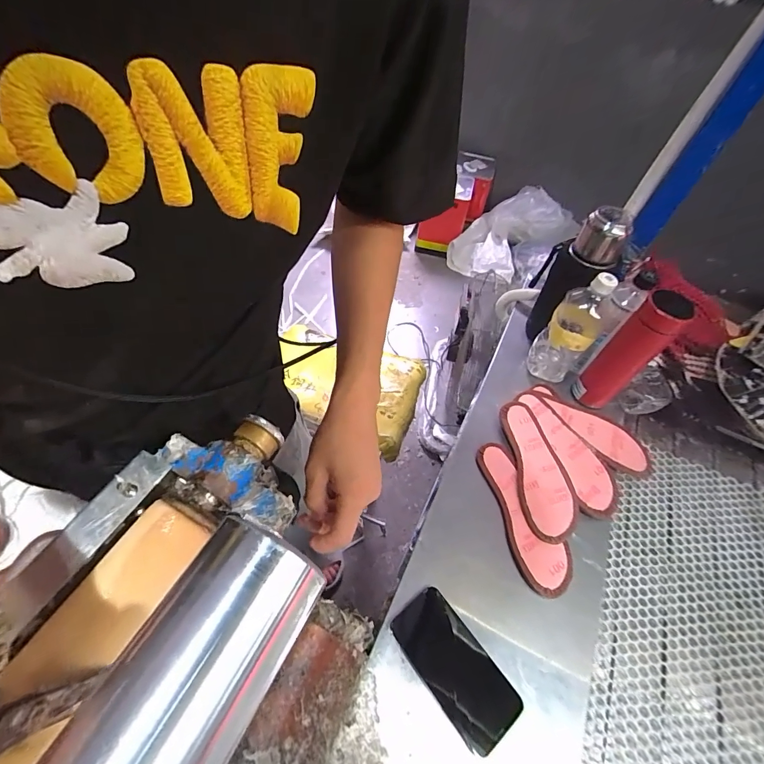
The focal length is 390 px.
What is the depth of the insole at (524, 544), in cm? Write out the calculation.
Opposite edges: (484, 444), (559, 595)
Physical size parallel to the image plane ≈ 24.3 cm
Size in pixels = √((559 − 484)² + (595 − 444)²) = 169 px
Depth = focal length × physical size ÷ size in pixels = 390 × 24.3 ÷ 169 = 56.1 cm
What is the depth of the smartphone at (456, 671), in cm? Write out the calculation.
Opposite edges: (406, 605), (504, 735)
Physical size parallel to the image plane ≈ 19.2 cm
Size in pixels = √((504 − 406)² + (735 − 605)²) = 163 px
Depth = focal length × physical size ÷ size in pixels = 390 × 19.2 ÷ 163 = 45.9 cm
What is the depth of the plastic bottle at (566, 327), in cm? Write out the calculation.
Opposite edges: (610, 273), (538, 378)
Physical size parallel to the image plane ≈ 21.1 cm
Size in pixels = √((610 − 538)² + (378 − 273)²) = 127 px
Depth = focal length × physical size ÷ size in pixels = 390 × 21.1 ÷ 127 = 64.8 cm
